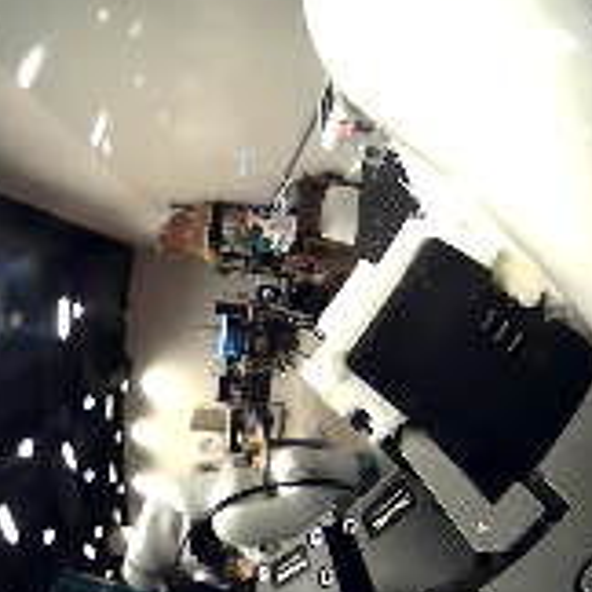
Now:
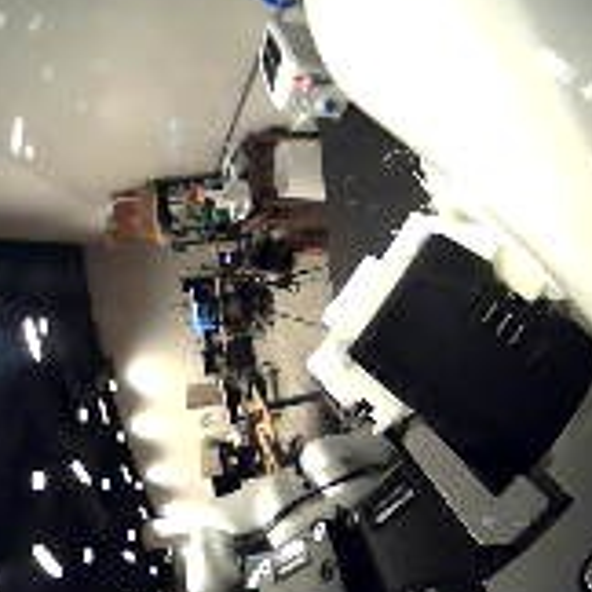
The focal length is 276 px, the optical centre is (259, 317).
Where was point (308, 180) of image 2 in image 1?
[346, 226]
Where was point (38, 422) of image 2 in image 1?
[45, 391]
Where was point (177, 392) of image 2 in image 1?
[184, 411]
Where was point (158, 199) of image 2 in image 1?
[212, 217]
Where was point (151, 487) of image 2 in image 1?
[132, 494]
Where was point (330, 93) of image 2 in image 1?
[373, 141]
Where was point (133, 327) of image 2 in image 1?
[160, 337]
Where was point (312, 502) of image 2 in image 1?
[265, 495]
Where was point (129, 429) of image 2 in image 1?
[128, 432]
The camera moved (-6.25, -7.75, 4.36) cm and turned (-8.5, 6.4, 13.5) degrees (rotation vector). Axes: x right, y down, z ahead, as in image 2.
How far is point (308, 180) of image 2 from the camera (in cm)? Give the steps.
Match in image 1: (346, 226)
Lens distortion: too large to triangulate
Depth: about 119.6 cm
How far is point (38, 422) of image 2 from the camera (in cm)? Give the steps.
Match in image 1: (45, 391)
Lens distortion: too large to triangulate
Depth: about 338.7 cm
